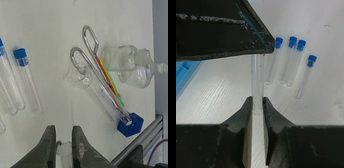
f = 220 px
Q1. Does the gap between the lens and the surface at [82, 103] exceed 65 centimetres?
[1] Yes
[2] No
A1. [2] No

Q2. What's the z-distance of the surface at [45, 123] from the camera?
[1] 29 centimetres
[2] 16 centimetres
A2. [1] 29 centimetres

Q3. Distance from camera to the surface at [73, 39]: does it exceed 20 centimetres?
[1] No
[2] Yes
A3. [2] Yes

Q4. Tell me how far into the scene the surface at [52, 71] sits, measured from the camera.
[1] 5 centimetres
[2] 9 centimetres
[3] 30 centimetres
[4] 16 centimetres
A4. [3] 30 centimetres

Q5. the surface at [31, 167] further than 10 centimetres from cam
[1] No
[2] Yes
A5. [1] No

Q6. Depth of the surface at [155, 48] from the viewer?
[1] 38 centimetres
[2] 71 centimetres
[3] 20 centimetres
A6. [2] 71 centimetres

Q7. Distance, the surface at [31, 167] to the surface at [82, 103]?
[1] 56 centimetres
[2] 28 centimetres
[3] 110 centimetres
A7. [2] 28 centimetres

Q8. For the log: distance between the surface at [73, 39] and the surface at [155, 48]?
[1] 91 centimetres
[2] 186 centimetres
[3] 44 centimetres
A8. [3] 44 centimetres

